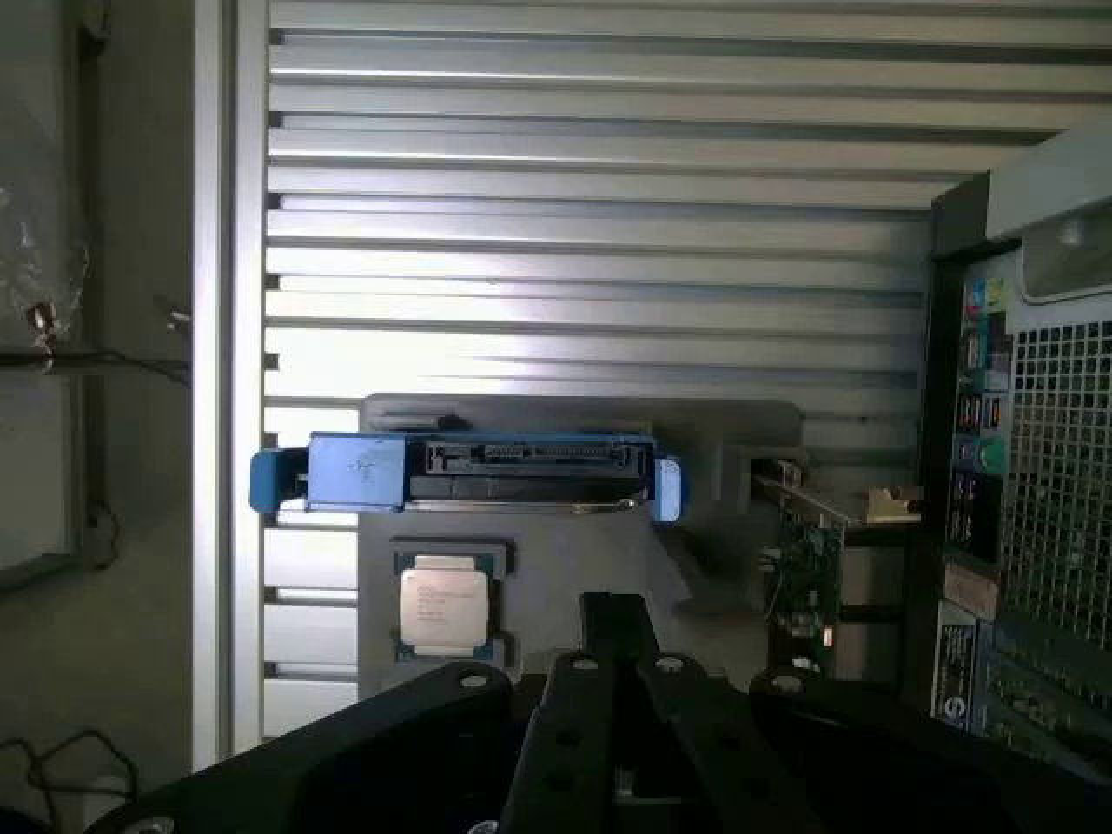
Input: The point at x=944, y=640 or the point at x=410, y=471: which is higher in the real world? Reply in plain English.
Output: The point at x=410, y=471 is higher.
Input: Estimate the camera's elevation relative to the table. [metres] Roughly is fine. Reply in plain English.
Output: It's 0.34 m up.
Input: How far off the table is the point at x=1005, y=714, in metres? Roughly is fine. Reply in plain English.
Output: Its height is 0.04 m.
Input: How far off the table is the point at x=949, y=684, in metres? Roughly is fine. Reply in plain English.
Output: It's 0.02 m up.
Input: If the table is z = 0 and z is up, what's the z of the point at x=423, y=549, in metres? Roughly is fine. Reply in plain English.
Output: It's 0.02 m up.
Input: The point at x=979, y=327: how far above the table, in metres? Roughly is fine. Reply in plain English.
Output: Its height is 0.04 m.
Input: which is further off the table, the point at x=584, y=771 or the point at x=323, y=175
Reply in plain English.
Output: It's the point at x=584, y=771.
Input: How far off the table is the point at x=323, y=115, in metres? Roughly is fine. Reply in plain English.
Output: Its height is 0.00 m.
